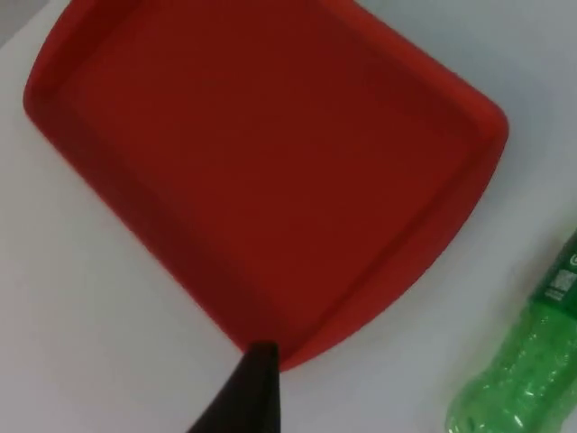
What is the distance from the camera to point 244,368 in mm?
102

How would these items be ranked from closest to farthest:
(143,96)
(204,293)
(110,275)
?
(204,293)
(110,275)
(143,96)

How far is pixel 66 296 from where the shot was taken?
0.456m

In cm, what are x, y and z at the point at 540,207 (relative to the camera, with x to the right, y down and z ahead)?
(17.4, -1.4, 39.0)

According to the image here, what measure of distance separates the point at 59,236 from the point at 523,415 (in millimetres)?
377

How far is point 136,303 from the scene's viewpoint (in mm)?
440

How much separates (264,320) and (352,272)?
75mm

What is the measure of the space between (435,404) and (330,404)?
71 millimetres

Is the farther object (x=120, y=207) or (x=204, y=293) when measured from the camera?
(x=120, y=207)

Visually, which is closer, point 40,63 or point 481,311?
point 481,311

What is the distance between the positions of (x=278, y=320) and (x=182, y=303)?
0.259 feet

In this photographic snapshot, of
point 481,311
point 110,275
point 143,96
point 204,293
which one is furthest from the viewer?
point 143,96

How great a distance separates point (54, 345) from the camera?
0.448 m

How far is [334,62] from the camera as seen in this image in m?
0.452

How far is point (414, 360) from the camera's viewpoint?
38.3 cm

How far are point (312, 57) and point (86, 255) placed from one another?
24.9 centimetres

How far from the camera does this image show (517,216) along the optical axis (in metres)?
0.392

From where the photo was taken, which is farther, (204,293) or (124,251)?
(124,251)

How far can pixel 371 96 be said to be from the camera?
1.434 feet

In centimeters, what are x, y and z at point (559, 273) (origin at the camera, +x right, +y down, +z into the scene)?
(17.0, 3.0, 35.4)

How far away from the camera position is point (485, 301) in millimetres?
382

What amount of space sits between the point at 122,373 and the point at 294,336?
0.455 feet

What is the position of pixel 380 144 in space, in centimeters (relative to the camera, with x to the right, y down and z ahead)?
(6.8, -6.3, 42.5)
